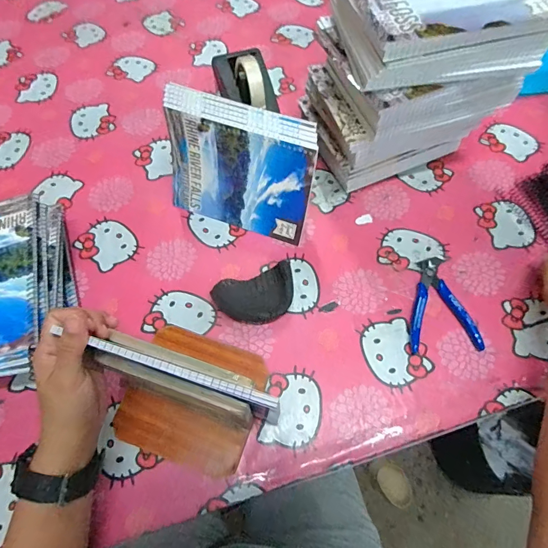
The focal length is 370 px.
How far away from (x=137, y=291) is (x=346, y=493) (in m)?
0.376

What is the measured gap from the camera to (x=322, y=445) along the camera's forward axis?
1.334ft

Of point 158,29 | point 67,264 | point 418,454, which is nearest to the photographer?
point 67,264

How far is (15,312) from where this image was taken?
38.1 cm

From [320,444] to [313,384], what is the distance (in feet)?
0.207

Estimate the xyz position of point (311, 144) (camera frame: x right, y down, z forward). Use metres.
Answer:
(0.042, -0.145, 0.417)

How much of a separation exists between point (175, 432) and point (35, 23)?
34.29 inches

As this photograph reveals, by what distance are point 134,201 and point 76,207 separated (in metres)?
0.084

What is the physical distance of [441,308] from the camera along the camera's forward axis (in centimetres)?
47.0

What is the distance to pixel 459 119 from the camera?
483 mm

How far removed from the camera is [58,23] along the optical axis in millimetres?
771

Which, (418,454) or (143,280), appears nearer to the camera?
(143,280)

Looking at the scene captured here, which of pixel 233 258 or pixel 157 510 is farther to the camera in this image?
pixel 233 258

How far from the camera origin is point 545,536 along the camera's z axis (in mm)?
296

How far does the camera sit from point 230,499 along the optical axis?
38.4 centimetres

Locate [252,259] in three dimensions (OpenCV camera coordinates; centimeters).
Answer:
(-3.0, -1.9, 50.8)

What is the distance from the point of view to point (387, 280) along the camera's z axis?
0.491 m

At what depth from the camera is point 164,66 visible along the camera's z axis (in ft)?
2.300

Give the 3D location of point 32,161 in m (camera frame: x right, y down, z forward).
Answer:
(-0.389, -0.182, 0.599)

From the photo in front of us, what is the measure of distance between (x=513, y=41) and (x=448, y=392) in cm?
37.8

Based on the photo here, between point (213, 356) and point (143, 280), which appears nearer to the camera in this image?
point (213, 356)

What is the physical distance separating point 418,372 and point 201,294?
0.284 meters

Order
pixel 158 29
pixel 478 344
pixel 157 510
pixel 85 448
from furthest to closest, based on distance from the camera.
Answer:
pixel 158 29 > pixel 478 344 > pixel 157 510 > pixel 85 448
